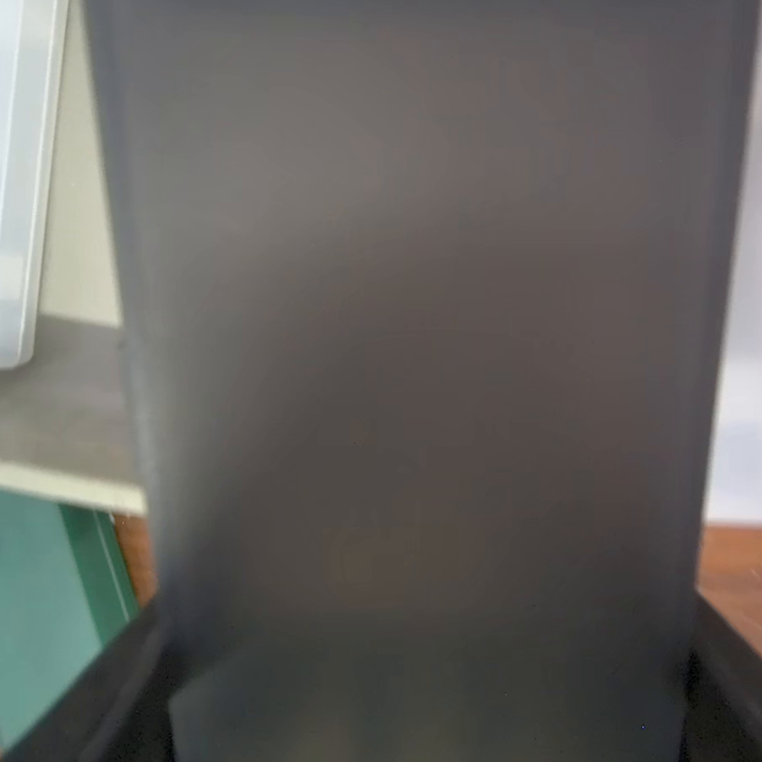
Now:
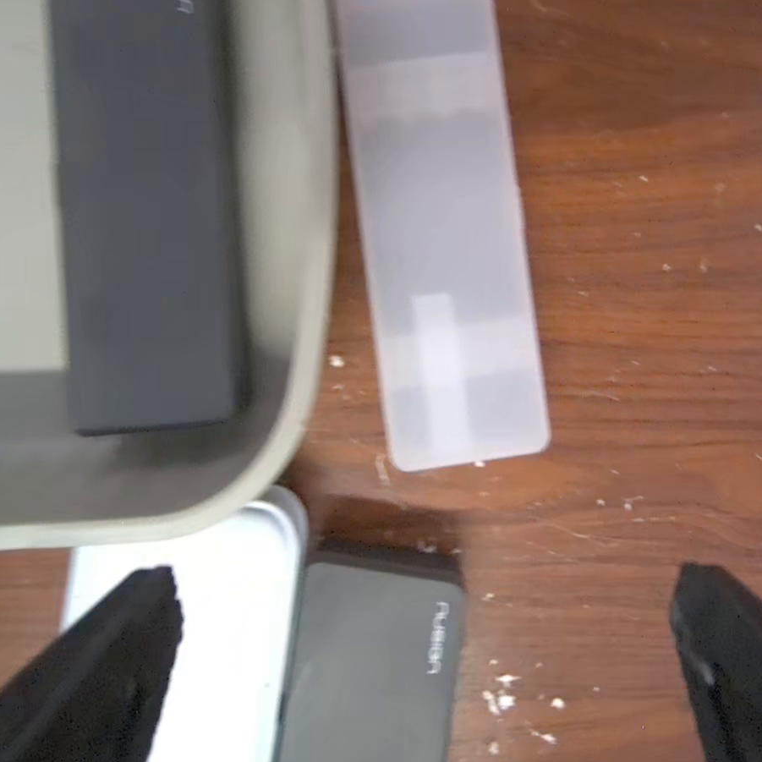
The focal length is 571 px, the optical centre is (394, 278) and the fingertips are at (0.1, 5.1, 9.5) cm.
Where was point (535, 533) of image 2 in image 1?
[748, 606]
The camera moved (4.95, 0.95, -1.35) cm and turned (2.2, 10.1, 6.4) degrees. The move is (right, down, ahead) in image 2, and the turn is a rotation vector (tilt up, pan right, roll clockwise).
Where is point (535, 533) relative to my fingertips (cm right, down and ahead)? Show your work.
Same point in image 1: (748, 606)
Lens distortion: small
With the camera's turn undone = (748, 606) rotated by (-2.2, -10.1, -6.4) degrees = (659, 570)
Shift in x = 659 − 535 = 124 px
Pixels from centre = 659 − 394 = 265 px
Depth = (focal length × move right − pixels from centre × move ahead) ÷ shift = (571 × 4.95 − 265 × (-1.35)) ÷ 124 = (2826.45 − (-357.75)) ÷ 124 = 3184.2 ÷ 124 = 25.7 cm
Right of the camera ≈ 6.3 cm
Down from the camera ≈ 10.7 cm
Offset = (right, down, depth) − fingertips = (6.3, 10.7, 25.7) − (0.1, 5.1, 9.5) = (6.2, 5.6, 16.2) cm
Between the fingers? no
